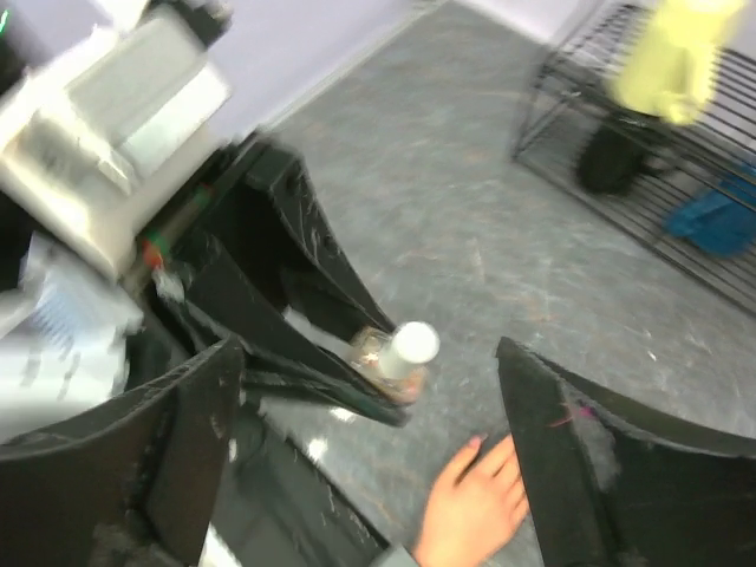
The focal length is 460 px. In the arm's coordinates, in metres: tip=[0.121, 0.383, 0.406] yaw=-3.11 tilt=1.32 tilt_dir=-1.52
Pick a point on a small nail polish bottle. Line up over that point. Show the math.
Small nail polish bottle: at (392, 360)
Where the gripper would land: (378, 377)
Error right in the image ≈ 0.006 m
Error up in the image ≈ 0.002 m
Image right, in the arm's axes = (cos(yaw), sin(yaw)) = (cos(-3.11), sin(-3.11)) = (-1.000, -0.032)
Image up, in the arm's axes = (-sin(yaw), cos(yaw)) = (0.032, -1.000)
Move = error right * image right + error up * image up = 0.006 * (-1.000, -0.032) + 0.002 * (0.032, -1.000) = (-0.006, -0.002) m
Target = tip + move = (0.121, 0.383) + (-0.006, -0.002) = (0.115, 0.381) m
Distance to move = sqrt((-0.006)^2 + (-0.002)^2) = 0.006 m
Lined up already (within 0.02 m)? 0.006 < 0.02, so yes
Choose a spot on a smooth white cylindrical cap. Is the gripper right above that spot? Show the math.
Smooth white cylindrical cap: at (414, 345)
Where the gripper would land: (378, 377)
Error right in the image ≈ 0.014 m
Error up in the image ≈ 0.005 m
Image right, in the arm's axes = (cos(yaw), sin(yaw)) = (cos(-3.11), sin(-3.11)) = (-1.000, -0.032)
Image up, in the arm's axes = (-sin(yaw), cos(yaw)) = (0.032, -1.000)
Move = error right * image right + error up * image up = 0.014 * (-1.000, -0.032) + 0.005 * (0.032, -1.000) = (-0.014, -0.005) m
Target = tip + move = (0.121, 0.383) + (-0.014, -0.005) = (0.107, 0.378) m
Distance to move = sqrt((-0.014)^2 + (-0.005)^2) = 0.015 m
Lined up (within 0.02 m)? 0.015 < 0.02, so yes
